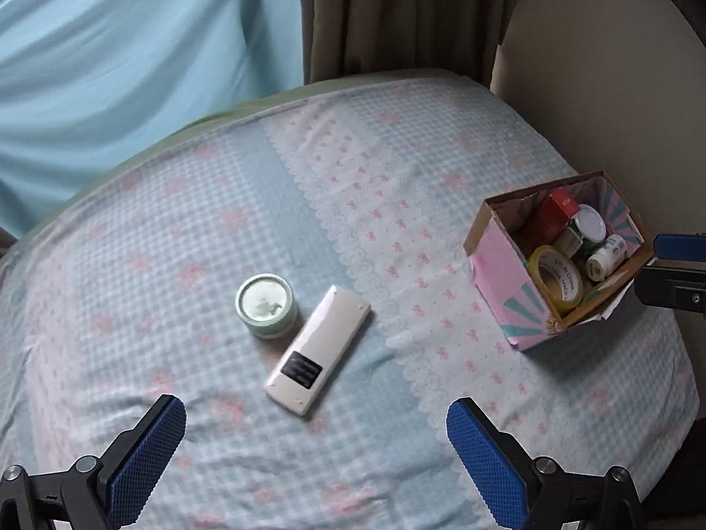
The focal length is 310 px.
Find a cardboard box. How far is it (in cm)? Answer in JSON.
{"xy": [526, 316], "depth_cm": 30.4}
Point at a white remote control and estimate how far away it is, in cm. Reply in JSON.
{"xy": [318, 346], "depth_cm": 35.3}
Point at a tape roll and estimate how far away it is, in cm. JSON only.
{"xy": [557, 275], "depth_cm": 36.3}
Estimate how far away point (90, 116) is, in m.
0.567
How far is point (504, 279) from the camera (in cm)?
32.3
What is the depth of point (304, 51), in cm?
57.9
